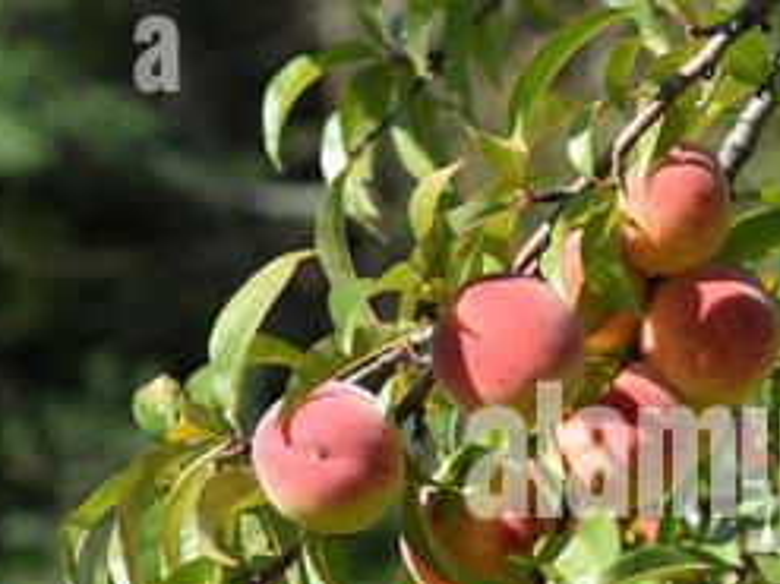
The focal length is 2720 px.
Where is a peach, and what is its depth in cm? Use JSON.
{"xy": [330, 459], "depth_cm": 104.8}
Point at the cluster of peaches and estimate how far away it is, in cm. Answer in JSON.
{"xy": [658, 367], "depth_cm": 113.2}
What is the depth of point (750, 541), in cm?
125.7
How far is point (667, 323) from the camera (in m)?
1.125
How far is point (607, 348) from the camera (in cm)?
115.5
